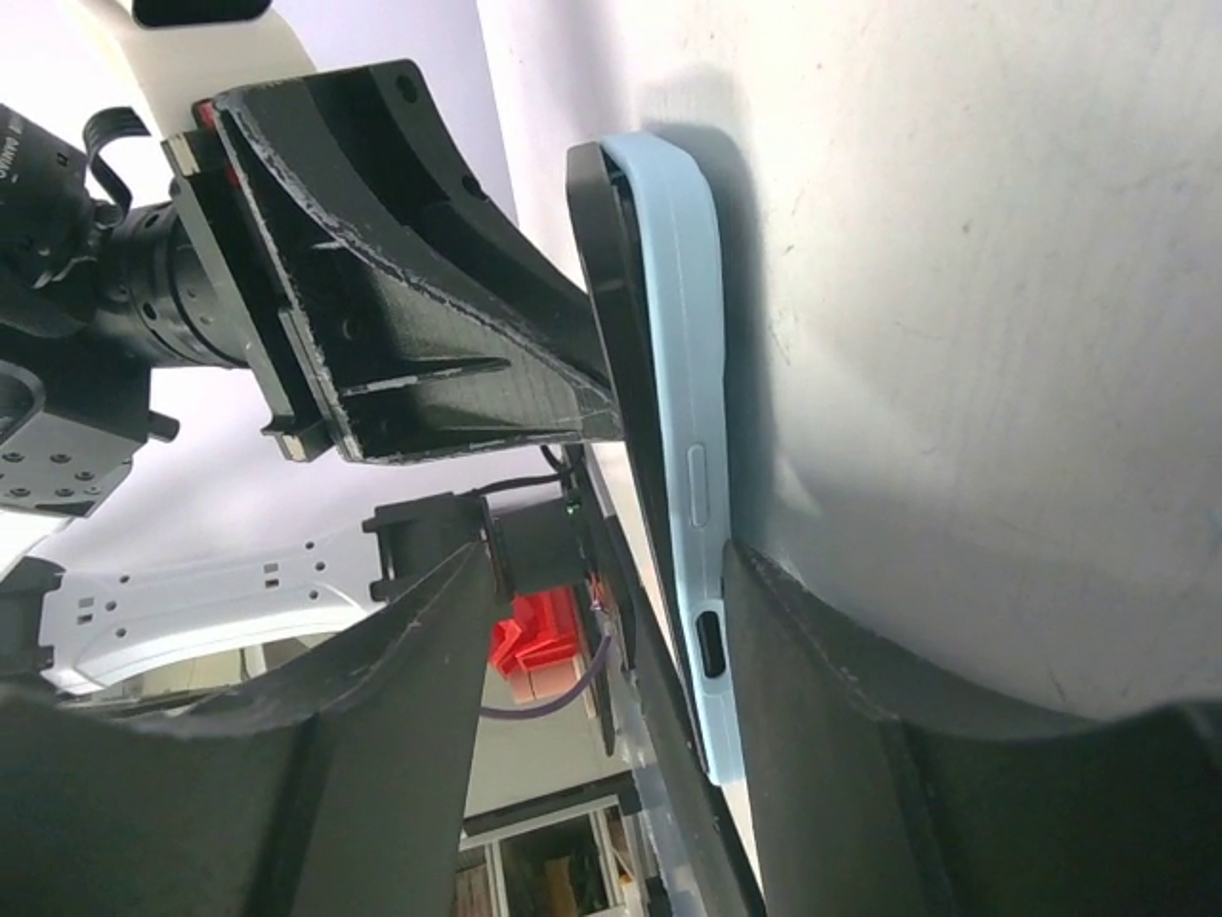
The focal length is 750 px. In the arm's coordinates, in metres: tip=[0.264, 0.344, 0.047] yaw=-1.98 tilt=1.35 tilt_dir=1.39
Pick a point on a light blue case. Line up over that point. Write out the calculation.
Light blue case: pixel (676, 218)
Spot straight below the gripper: (667, 543)
Offset right in the picture ≈ -0.038 m
Offset up in the picture ≈ 0.050 m
Picture right, in the arm's axes = (cos(yaw), sin(yaw)) = (cos(-1.98), sin(-1.98)) = (-0.398, -0.917)
Picture up, in the arm's axes = (-sin(yaw), cos(yaw)) = (0.917, -0.398)
Move = offset right × picture right + offset up × picture up = -0.038 × (-0.398, -0.917) + 0.050 × (0.917, -0.398) = (0.061, 0.015) m
Goal = tip + move = (0.264, 0.344) + (0.061, 0.015) = (0.325, 0.359) m
Length of the move = √(0.061² + 0.015²) = 0.063 m
Lined up to begin with (within 0.02 m)? 0.063 ≥ 0.02, so no
